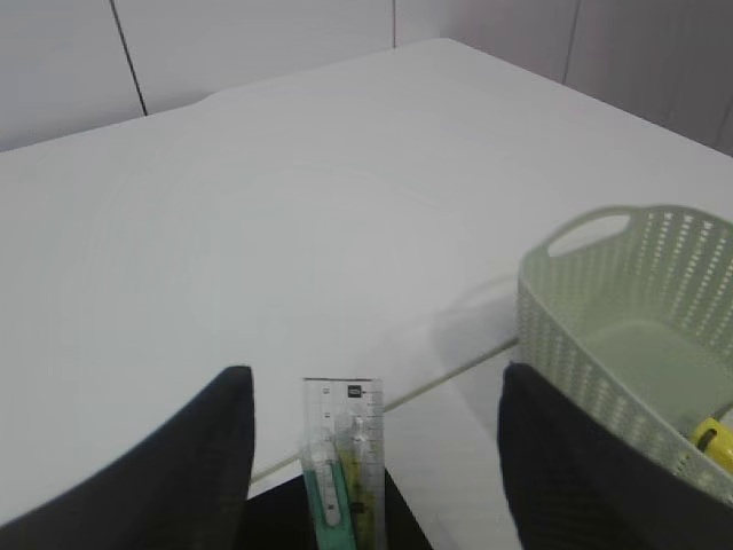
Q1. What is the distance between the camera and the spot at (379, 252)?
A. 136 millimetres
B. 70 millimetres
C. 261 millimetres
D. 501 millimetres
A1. D. 501 millimetres

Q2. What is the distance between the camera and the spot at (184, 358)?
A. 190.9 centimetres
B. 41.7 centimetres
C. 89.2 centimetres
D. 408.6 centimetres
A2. B. 41.7 centimetres

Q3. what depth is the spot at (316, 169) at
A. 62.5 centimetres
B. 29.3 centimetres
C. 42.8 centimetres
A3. A. 62.5 centimetres

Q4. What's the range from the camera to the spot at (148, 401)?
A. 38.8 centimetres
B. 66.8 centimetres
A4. A. 38.8 centimetres

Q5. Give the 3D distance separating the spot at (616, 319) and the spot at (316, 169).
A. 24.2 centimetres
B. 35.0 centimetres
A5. B. 35.0 centimetres

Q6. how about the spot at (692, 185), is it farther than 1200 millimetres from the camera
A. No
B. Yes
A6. A. No

